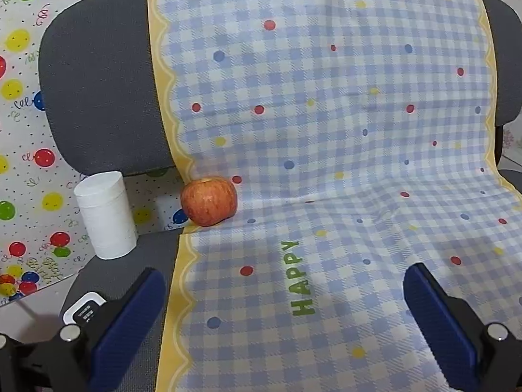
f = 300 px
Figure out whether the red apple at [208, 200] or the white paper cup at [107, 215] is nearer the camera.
The white paper cup
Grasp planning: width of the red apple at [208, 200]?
About 7.9 cm
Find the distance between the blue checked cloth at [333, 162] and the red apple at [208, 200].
About 19.8 cm
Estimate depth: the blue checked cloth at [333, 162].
About 46.0 cm
